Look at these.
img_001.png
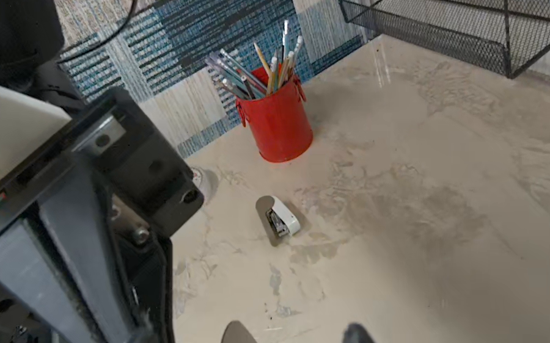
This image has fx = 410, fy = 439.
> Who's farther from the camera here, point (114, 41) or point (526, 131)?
point (114, 41)
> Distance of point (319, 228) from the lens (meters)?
0.539 meters
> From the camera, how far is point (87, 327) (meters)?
0.138 meters
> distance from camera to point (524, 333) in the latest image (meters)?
0.391 meters
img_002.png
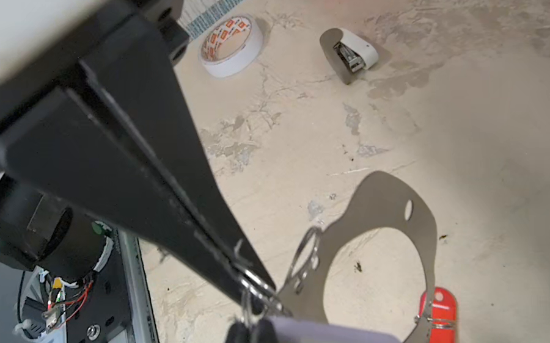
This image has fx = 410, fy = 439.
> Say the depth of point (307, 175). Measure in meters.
0.402 meters
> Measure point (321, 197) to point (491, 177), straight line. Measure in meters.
0.136 meters
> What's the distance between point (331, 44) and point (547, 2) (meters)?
0.198 meters
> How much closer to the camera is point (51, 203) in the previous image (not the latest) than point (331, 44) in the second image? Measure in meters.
0.285 meters
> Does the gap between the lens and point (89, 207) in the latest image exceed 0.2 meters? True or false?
false
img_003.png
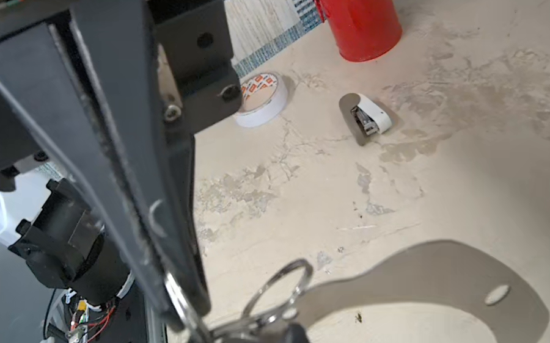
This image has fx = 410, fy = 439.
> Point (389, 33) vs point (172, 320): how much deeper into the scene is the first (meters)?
0.453 meters
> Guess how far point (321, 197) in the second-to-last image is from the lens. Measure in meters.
0.383 meters
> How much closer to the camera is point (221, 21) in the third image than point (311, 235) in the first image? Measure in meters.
0.384 meters
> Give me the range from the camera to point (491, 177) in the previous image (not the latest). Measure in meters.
0.325 meters
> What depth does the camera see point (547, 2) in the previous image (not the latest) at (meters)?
0.375 meters
